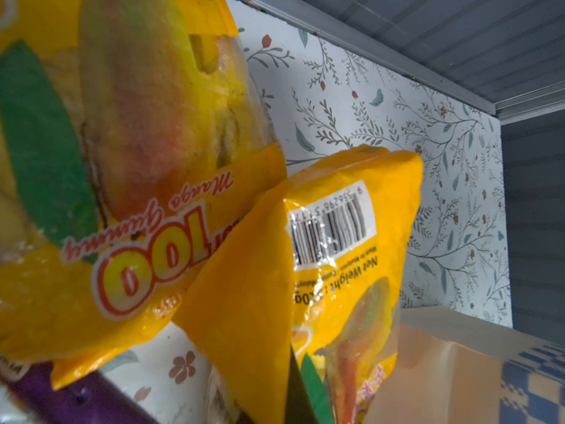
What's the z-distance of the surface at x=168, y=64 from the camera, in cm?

8.9 cm

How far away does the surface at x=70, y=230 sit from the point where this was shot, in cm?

7.6 cm

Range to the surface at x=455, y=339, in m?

0.182 m

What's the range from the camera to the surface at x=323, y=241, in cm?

8.1 cm

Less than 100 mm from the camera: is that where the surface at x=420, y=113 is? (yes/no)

no

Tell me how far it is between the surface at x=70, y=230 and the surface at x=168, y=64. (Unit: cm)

6.6 cm

